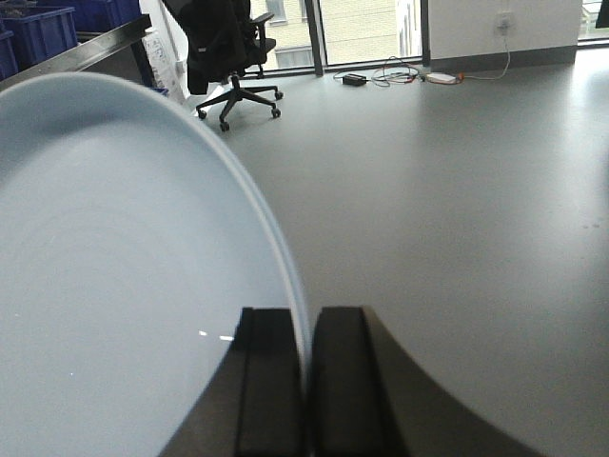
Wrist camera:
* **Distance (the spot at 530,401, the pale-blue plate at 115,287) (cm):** 127
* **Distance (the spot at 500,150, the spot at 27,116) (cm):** 236
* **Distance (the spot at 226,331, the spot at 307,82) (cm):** 380
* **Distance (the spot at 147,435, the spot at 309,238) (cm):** 177
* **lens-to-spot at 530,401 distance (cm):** 117
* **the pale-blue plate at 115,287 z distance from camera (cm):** 16
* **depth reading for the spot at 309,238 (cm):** 193
